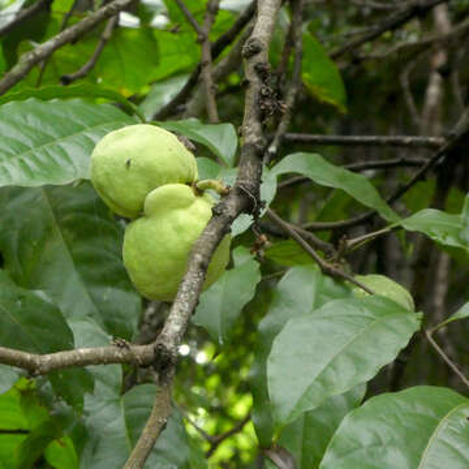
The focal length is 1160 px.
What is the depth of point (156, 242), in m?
0.544
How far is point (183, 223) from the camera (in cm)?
54.0
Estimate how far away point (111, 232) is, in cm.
71.7
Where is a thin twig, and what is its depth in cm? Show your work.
Position in the image: (366, 141)
Edge pixels: (284, 138), (443, 142)
Size in the image = √((443 − 284)² + (142 − 138)²) = 159 px
Actual size ≈ 13.4 cm
Distance from the camera = focal length × actual size / size in the image = 1160 × 13.4 / 159 = 97.8 cm
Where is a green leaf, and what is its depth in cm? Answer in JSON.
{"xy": [20, 97], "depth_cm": 66.4}
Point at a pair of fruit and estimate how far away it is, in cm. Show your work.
Position in the image: (155, 206)
Edge pixels: (128, 127), (175, 296)
Size in the image = √((175 − 128)² + (296 − 127)²) = 175 px
Actual size ≈ 8.4 cm
Distance from the camera = focal length × actual size / size in the image = 1160 × 8.4 / 175 = 55.7 cm
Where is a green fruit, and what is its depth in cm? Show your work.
Position in the image: (170, 241)
Edge pixels: (146, 297), (190, 188)
Size in the image = √((190 − 146)² + (297 − 188)²) = 118 px
Actual size ≈ 5.5 cm
Distance from the camera = focal length × actual size / size in the image = 1160 × 5.5 / 118 = 54.1 cm
